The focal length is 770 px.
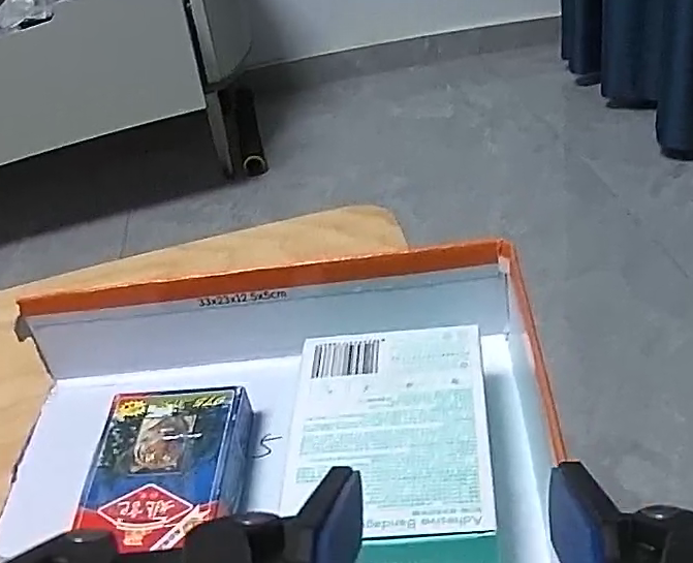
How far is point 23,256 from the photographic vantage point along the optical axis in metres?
1.277

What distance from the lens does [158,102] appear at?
3.797 ft

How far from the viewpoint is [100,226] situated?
1306 mm

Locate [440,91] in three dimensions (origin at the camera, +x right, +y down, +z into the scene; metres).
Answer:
(0.187, -0.390, 1.541)

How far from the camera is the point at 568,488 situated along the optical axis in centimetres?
11.3

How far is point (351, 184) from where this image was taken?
1284mm

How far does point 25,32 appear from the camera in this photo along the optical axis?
1.054 m

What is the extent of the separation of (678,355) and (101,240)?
928 mm

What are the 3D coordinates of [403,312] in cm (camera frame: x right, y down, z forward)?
(2.3, 1.3, 32.0)

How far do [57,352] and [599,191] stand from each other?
974 millimetres

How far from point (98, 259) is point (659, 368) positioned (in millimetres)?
867

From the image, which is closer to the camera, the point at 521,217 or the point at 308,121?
the point at 521,217

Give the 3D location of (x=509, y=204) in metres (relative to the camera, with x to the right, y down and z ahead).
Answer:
(0.246, -0.119, 1.151)

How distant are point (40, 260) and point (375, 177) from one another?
0.592 m

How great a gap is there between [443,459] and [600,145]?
1.142 meters

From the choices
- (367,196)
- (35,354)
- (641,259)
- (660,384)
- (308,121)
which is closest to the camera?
(35,354)

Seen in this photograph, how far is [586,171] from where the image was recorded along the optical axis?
1202mm

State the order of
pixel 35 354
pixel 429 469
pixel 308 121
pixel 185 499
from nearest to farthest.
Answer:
pixel 429 469 < pixel 185 499 < pixel 35 354 < pixel 308 121

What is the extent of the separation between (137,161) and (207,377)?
1.234 meters

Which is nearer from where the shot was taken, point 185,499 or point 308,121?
point 185,499

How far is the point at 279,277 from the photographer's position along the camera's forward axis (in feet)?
1.044

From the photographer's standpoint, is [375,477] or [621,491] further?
[621,491]

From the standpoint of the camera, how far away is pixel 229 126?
1404mm
